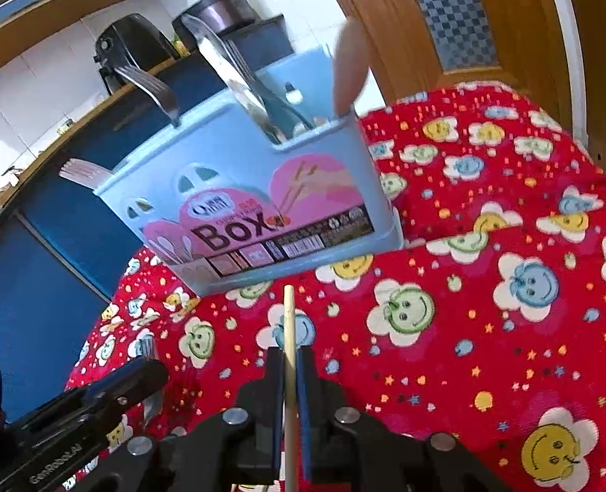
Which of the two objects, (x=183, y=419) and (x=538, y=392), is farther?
(x=183, y=419)

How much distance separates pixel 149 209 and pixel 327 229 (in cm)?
12.3

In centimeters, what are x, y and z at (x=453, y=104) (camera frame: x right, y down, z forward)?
(17.6, -16.9, 30.7)

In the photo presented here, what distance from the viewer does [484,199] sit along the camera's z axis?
20.1cm

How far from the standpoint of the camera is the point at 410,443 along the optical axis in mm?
67

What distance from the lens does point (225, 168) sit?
0.553ft

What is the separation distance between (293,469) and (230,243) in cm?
15.0

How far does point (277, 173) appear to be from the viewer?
0.558ft

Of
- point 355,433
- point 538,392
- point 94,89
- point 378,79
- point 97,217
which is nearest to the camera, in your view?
point 355,433

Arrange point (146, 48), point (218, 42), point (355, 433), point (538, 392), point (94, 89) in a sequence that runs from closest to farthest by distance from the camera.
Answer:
point (355, 433) → point (538, 392) → point (218, 42) → point (146, 48) → point (94, 89)

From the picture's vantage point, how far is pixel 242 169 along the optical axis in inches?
6.63

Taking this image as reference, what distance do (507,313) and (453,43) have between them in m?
1.263

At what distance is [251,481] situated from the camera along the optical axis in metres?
0.062

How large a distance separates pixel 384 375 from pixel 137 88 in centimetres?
81.4

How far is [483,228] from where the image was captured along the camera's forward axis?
18.8 centimetres

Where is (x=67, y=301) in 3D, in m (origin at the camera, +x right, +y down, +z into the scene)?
(-0.493, 0.105, 0.507)

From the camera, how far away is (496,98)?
281 millimetres

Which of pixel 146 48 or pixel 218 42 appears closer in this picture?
pixel 218 42

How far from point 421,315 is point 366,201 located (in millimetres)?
74

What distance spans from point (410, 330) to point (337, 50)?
140 millimetres

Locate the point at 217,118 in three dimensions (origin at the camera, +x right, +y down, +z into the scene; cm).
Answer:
(-4.3, -6.7, 14.8)

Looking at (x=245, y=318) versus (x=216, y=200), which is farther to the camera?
(x=245, y=318)

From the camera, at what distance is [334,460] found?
6.5 cm
